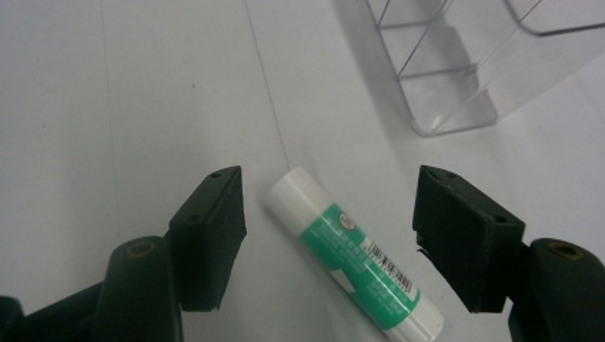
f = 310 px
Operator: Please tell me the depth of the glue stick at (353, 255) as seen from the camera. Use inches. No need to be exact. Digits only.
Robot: 5
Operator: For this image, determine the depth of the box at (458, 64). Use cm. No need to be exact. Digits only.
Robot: 15
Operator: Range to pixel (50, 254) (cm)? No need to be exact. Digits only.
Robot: 15
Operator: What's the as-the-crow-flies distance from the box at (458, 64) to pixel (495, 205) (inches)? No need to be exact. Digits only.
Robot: 4
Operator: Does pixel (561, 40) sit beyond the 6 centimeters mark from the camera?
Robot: Yes.
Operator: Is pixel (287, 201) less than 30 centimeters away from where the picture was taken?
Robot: Yes.
